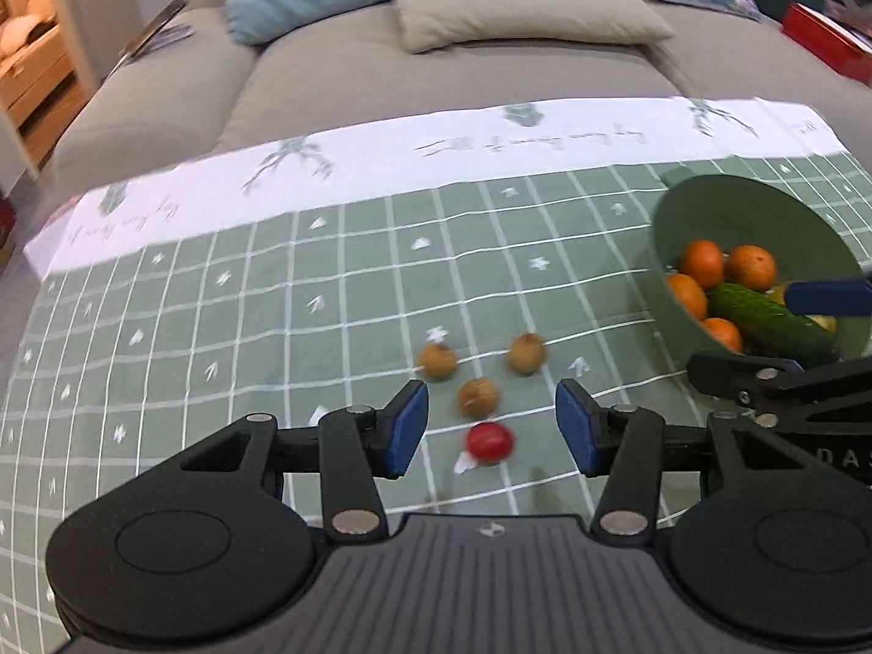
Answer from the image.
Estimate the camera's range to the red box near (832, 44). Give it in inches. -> 30 inches
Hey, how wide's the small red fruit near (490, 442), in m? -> 0.03 metres
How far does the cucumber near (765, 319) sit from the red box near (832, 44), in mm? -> 990 millimetres
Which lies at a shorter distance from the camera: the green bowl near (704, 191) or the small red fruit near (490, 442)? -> the small red fruit
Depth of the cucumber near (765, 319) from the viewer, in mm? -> 268 millimetres
